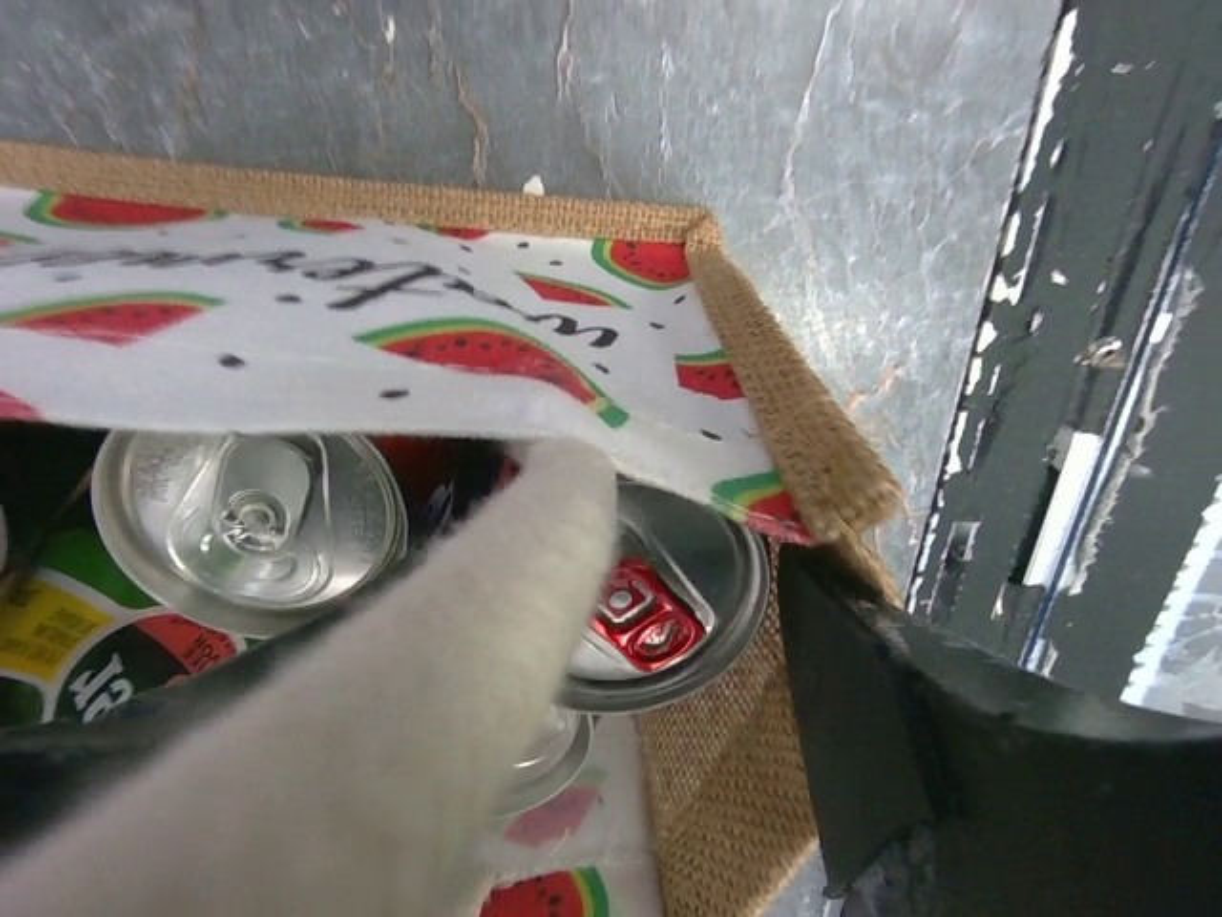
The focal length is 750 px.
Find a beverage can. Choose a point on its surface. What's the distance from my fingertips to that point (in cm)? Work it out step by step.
Where the fingertips would meet: at (610, 553), depth ≈ 14.9 cm
Beverage can: at (249, 533), depth ≈ 13.2 cm
Ahead = object depth - fingertip depth = 13.2 - 14.9 = -1.7 cm
Right of the fingertips ≈ -6.4 cm
Down from the fingertips ≈ -0.6 cm
Distance = √(ahead² + right² + down²) = √((-1.7)² + (-6.4)² + (-0.6)²) = 6.6 cm
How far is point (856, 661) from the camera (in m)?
0.10
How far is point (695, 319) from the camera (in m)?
0.17
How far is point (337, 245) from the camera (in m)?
0.17
